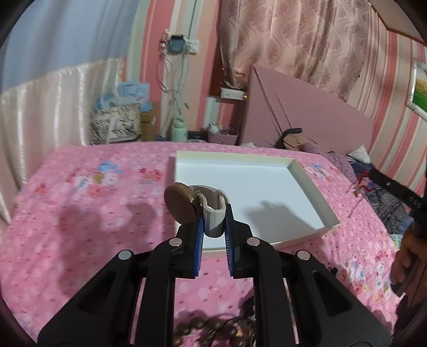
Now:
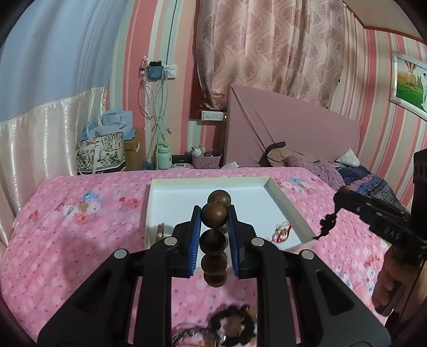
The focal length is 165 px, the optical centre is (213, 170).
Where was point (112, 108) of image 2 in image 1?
[128, 80]
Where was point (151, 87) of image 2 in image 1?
[171, 61]
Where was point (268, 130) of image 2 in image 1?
[286, 114]
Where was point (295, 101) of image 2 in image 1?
[314, 89]
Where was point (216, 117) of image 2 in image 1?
[235, 95]
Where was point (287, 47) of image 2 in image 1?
[312, 35]
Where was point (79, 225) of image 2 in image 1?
[94, 198]
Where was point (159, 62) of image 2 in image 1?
[181, 36]
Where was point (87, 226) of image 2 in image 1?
[102, 199]
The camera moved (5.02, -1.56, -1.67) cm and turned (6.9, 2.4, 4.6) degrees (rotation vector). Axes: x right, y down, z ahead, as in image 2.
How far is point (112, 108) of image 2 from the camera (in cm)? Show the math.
In image 1: (128, 80)
Lens distortion: too large to triangulate
Depth ≈ 86.1 cm
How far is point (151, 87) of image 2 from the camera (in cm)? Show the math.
In image 1: (171, 61)
Lens distortion: too large to triangulate
Depth ≈ 87.6 cm
